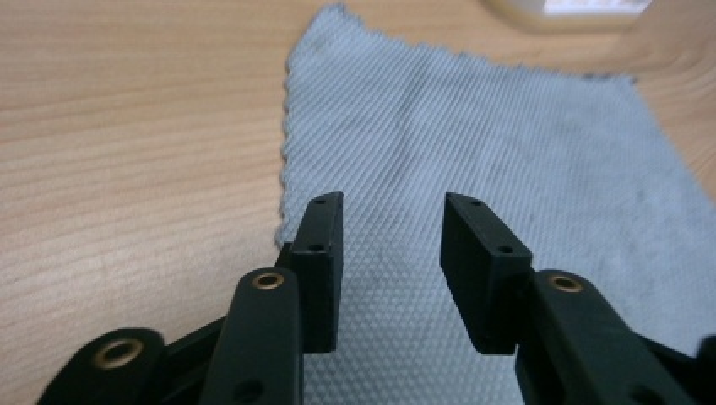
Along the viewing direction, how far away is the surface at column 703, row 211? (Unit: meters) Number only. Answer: 0.217
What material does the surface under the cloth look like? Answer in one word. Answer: Wood
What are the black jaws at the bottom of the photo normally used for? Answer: They are used to grip and hold objects.
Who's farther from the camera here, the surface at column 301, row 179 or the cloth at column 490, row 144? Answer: cloth at column 490, row 144
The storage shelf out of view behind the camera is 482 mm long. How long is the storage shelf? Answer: 482 mm
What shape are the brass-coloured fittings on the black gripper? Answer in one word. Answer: Round
